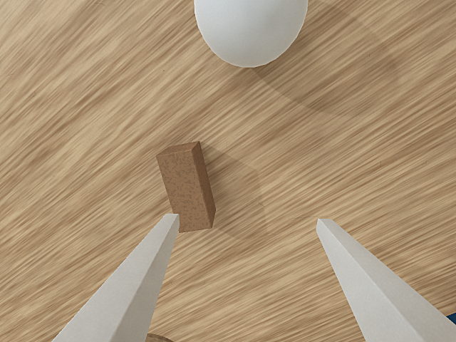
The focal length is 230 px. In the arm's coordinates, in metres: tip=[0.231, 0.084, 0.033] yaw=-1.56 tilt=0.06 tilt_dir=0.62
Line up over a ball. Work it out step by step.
Ball: pixel (249, 28)
Spot straight below the gripper: (244, 163)
Offset right in the image ≈ -0.003 m
Offset up in the image ≈ 0.090 m
Image right, in the arm's axes = (cos(yaw), sin(yaw)) = (cos(-1.56), sin(-1.56)) = (0.011, -1.000)
Image up, in the arm's axes = (-sin(yaw), cos(yaw)) = (1.000, 0.011)
Move = offset right × image right + offset up × image up = -0.003 × (0.011, -1.000) + 0.090 × (1.000, 0.011) = (0.090, 0.004) m
Target = tip + move = (0.231, 0.084) + (0.090, 0.004) = (0.321, 0.088) m
Length of the move = √(0.090² + 0.004²) = 0.090 m
Lined up before the move (within 0.02 m)? 0.090 ≥ 0.02, so no
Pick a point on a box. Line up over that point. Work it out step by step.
Box: pixel (187, 186)
Spot straight below the gripper: (244, 163)
Offset right in the image ≈ -0.043 m
Offset up in the image ≈ -0.010 m
Image right, in the arm's axes = (cos(yaw), sin(yaw)) = (cos(-1.56), sin(-1.56)) = (0.011, -1.000)
Image up, in the arm's axes = (-sin(yaw), cos(yaw)) = (1.000, 0.011)
Move = offset right × image right + offset up × image up = -0.043 × (0.011, -1.000) + (-0.010) × (1.000, 0.011) = (-0.010, 0.043) m
Target = tip + move = (0.231, 0.084) + (-0.010, 0.043) = (0.221, 0.127) m
Length of the move = √((-0.010)² + 0.043²) = 0.044 m
Lined up before the move (within 0.02 m)? 0.044 ≥ 0.02, so no
